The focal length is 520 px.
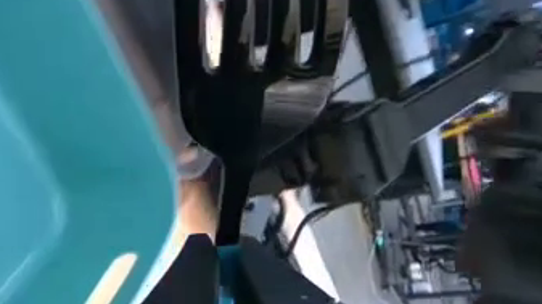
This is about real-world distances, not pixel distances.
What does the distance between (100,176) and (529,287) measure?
22.0cm

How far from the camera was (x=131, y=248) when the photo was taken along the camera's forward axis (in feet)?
0.910

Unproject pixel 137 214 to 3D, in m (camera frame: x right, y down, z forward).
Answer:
(-0.078, 0.036, 0.293)

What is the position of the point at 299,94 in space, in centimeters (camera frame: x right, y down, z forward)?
(0.5, -1.1, 10.2)

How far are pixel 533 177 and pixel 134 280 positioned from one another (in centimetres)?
18.2

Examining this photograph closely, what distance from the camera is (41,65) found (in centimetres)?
27.1

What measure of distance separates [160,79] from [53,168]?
173 millimetres

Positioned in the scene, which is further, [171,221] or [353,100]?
[353,100]

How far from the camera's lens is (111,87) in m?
0.276

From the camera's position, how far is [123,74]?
10.77 inches

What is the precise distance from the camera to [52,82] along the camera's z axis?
10.87 inches

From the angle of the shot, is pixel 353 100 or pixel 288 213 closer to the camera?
pixel 353 100

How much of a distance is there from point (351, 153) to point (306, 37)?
13.78 inches

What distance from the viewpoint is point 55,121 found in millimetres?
287

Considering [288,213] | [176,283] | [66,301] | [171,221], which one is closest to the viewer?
[176,283]

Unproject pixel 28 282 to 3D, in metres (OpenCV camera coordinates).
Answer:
(-0.134, 0.072, 0.267)

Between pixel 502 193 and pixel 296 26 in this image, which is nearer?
pixel 296 26

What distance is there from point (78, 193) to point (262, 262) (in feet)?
0.797

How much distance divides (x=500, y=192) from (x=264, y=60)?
160 mm

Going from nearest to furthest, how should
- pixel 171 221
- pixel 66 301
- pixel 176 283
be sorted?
pixel 176 283, pixel 66 301, pixel 171 221

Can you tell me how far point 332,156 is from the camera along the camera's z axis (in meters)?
0.450

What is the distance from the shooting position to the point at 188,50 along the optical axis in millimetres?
96

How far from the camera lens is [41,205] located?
0.962 feet
